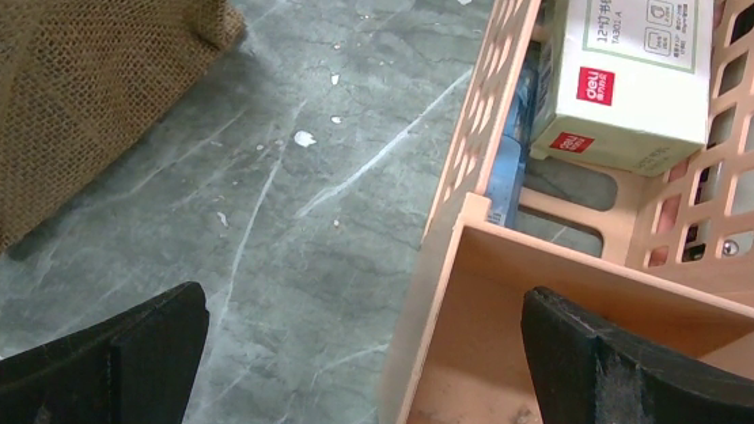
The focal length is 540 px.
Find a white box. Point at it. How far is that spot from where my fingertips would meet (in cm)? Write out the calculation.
Where the fingertips would meet: pixel (372, 293), depth ~ 14.9 cm
White box: pixel (628, 49), depth ~ 18.7 cm
Ahead = object depth - fingertip depth = 18.7 - 14.9 = 3.8 cm
Right of the fingertips ~ 8.9 cm
Down from the fingertips ~ -8.1 cm
Total distance = sqrt(ahead**2 + right**2 + down**2) = sqrt(3.8**2 + 8.9**2 + (-8.1)**2) = 12.6 cm
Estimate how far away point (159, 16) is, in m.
0.188
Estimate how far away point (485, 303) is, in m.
0.212
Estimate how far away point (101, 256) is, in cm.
21.1
